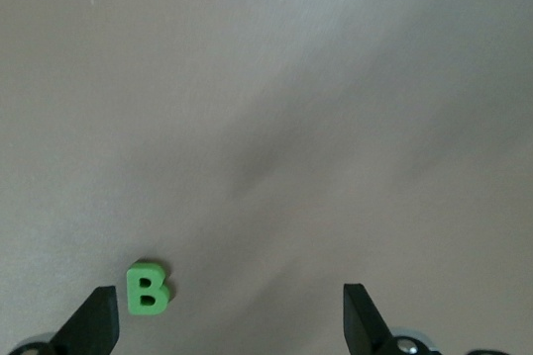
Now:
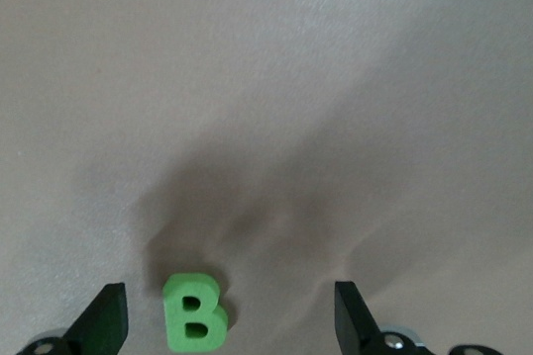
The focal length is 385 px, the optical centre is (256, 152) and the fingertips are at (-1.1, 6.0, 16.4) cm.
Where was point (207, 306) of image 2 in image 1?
[155, 285]
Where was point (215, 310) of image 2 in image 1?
[160, 287]
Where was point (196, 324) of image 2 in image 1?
[148, 296]
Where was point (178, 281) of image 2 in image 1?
[137, 268]
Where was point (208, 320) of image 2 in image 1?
[156, 294]
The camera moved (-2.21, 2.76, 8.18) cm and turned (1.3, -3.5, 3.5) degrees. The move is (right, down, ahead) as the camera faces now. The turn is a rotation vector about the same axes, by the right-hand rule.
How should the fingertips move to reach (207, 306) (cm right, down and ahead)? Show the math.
Same point in image 1: (155, 285)
Lens distortion: small
Without the rotation = (155, 285) rotated by (-1.3, 3.5, -3.5) degrees = (188, 298)
Parallax in x = 188 - 207 = -19 px
Pixels from centre = 188 - 256 = -68 px
Depth = (focal length · move right - pixels from centre · move ahead) / parallax = (385 · (-2.21) - (-68) · 8.18) / (-19) = (-850.85 - (-556.24)) / (-19) = -294.61 / (-19) = 15.5 cm
Right of the camera = (x - centre x) · depth / focal length = (207 - 256) · 15.5 / 385 = -2.0 cm
Down from the camera = (y - centre y) · depth / focal length = (306 - 152) · 15.5 / 385 = 6.2 cm
From the fingertips = (right, down, depth) - fingertips = (-2.0, 6.2, 15.5) - (-1.1, 6.0, 16.4) = (-0.9, 0.2, -0.9) cm
Would closing now pinch that exact spot? yes
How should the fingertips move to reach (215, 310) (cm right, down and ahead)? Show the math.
Same point in image 1: (160, 287)
Lens distortion: small, but the point shifts too little to triangulate reliably
Estimated depth ≈ 15.0 cm
Right of the camera = (x - centre x) · depth / focal length = (215 - 256) · 15.0 / 385 = -1.6 cm
Down from the camera = (y - centre y) · depth / focal length = (310 - 152) · 15.0 / 385 = 6.2 cm
From the fingertips = (right, down, depth) - fingertips = (-1.6, 6.2, 15.0) - (-1.1, 6.0, 16.4) = (-0.5, 0.2, -1.4) cm
Would closing now pinch that exact spot? yes
